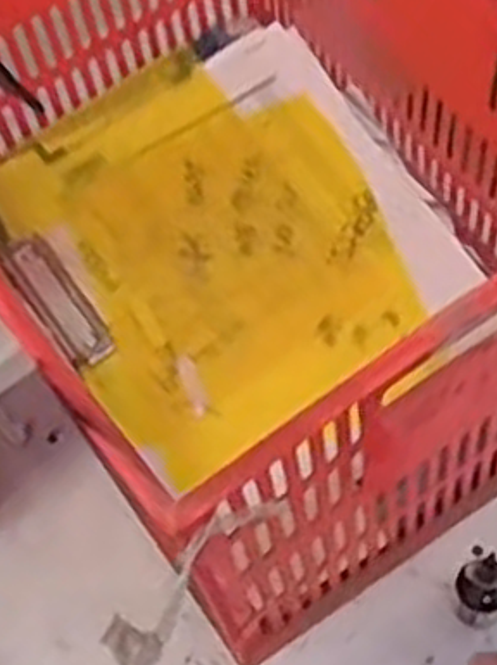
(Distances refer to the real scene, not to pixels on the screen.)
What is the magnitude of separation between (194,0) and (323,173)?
0.490 feet

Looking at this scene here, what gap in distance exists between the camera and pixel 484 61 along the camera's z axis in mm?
584

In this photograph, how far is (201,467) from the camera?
24.93 inches

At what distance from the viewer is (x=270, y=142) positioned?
72.6 centimetres

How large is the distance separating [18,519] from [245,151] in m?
0.268

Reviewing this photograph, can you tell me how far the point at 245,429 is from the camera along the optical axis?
642 millimetres

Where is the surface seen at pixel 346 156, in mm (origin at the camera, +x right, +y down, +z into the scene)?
(62, -110, 721)

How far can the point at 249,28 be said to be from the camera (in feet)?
2.582

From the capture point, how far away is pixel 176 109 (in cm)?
75.3

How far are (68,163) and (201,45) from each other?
125 mm

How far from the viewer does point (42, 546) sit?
0.647 metres

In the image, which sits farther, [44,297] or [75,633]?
[44,297]

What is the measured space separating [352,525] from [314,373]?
0.136 m

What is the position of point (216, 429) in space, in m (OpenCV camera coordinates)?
(-0.018, 0.056, 0.643)

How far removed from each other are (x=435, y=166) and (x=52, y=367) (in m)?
0.362

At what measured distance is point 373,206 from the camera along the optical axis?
700 millimetres

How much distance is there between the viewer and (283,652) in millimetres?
607

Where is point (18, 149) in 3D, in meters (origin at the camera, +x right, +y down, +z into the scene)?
(-0.148, -0.117, 0.755)

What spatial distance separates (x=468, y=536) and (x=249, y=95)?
31.9 centimetres
